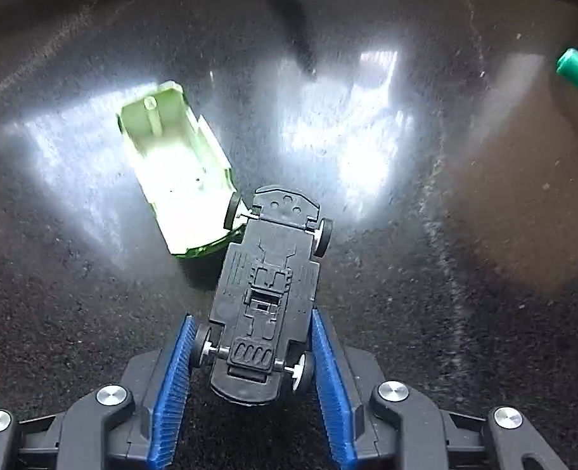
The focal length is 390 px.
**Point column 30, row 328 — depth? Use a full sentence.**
Measured from the camera, point column 30, row 328 is 13.8 cm away.

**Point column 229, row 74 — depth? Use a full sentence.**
Measured from the camera, point column 229, row 74 is 20.6 cm away.

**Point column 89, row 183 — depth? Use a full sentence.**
Measured from the camera, point column 89, row 183 is 17.0 cm away.

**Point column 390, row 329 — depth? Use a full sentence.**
Measured from the camera, point column 390, row 329 is 15.2 cm away.

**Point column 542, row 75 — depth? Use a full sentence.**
Measured from the camera, point column 542, row 75 is 23.7 cm away.

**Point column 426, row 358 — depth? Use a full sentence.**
Measured from the camera, point column 426, row 358 is 14.7 cm away.

